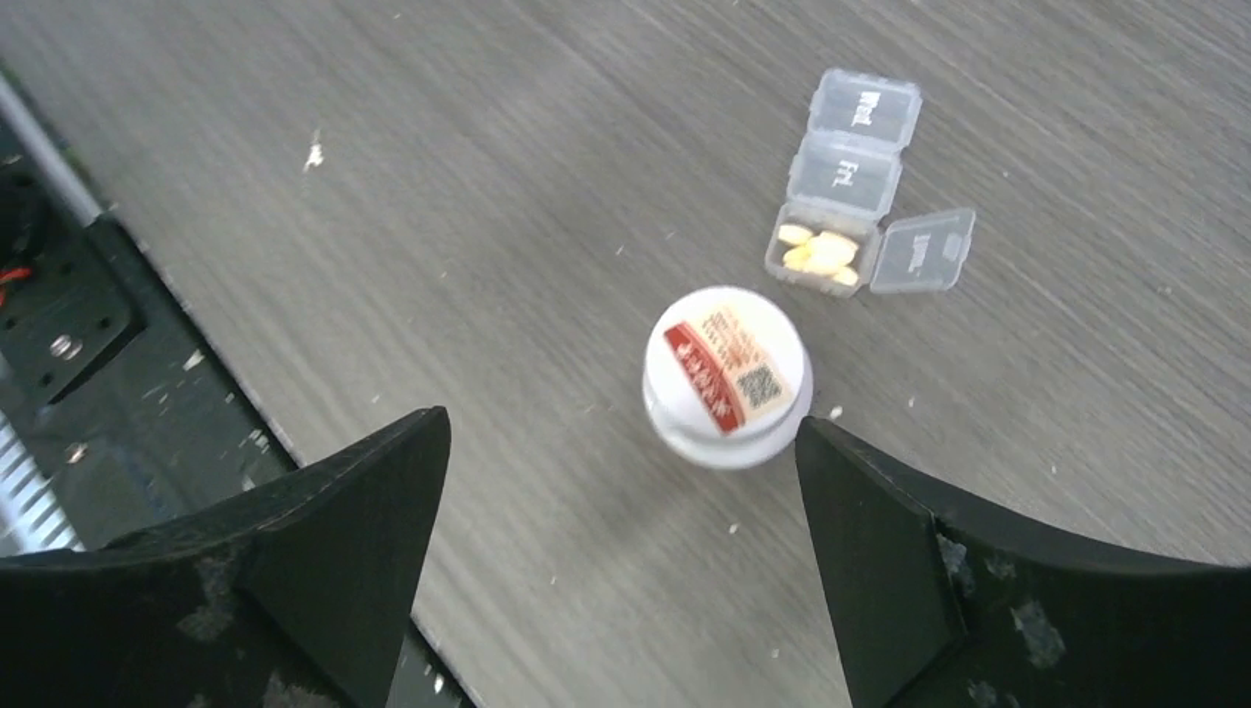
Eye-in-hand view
Give your best guess for how wide the container at x=844, y=177 is. About 27 millimetres
At what distance from the camera does the white pill bottle appear? About 158 millimetres
Estimate the actual length of the pill box at x=866, y=106. About 41 millimetres
Need to know how long the container at x=844, y=177 is before moving on. About 40 millimetres
In this picture, how far from the camera is the container at x=844, y=177? About 248 millimetres
